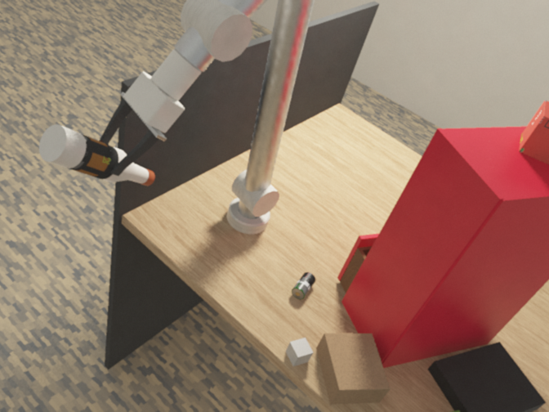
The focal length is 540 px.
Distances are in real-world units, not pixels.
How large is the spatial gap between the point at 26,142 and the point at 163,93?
1.839m

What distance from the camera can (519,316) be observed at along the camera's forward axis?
1.364 metres

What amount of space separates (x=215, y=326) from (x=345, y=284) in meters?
0.851

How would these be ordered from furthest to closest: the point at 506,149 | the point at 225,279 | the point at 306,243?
the point at 306,243 > the point at 225,279 > the point at 506,149

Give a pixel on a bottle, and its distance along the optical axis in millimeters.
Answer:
(88, 156), 845 millimeters

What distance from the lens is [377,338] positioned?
1.132 m

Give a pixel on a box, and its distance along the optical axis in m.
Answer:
[352,369], 1.060 m

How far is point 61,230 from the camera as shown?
6.936ft

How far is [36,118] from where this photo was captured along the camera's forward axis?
8.411 ft

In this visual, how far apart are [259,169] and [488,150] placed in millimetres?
494

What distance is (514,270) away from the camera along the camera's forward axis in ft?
3.341

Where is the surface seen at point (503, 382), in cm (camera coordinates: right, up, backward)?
(48.7, -37.5, -116.0)

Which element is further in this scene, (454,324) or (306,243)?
(306,243)

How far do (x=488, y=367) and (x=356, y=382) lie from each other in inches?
13.14

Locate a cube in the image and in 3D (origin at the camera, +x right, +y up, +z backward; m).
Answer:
[299, 351], at (0.050, -0.294, -1.083)

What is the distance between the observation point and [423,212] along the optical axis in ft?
3.190

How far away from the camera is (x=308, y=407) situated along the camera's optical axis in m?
1.836

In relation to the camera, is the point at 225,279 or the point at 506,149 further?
the point at 225,279

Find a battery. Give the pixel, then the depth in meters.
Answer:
(303,285), 1.216 meters

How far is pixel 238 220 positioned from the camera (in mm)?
1314

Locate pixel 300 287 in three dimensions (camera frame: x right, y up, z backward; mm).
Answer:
(58, -183, -1210)
